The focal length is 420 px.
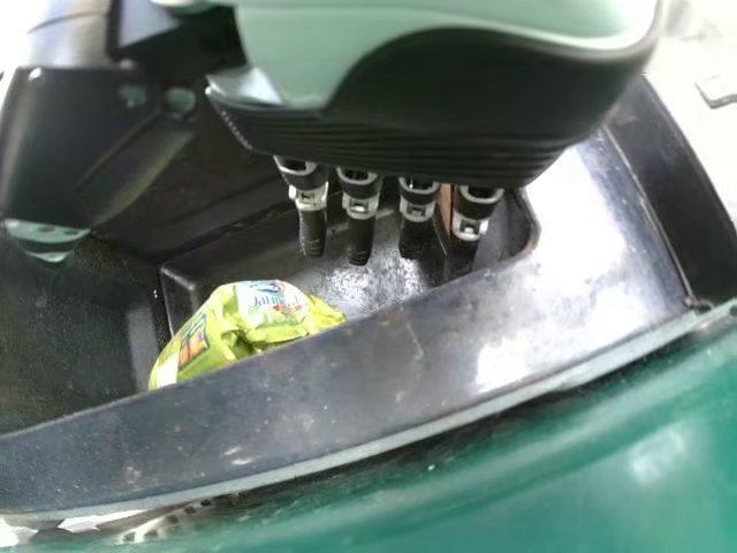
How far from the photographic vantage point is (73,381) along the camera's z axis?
0.885 feet

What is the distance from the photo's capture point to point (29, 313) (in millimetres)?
250

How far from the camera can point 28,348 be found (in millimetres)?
236

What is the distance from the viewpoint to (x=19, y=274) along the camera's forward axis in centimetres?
24.9

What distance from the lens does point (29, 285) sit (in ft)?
0.846

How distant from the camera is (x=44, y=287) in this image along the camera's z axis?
0.901ft
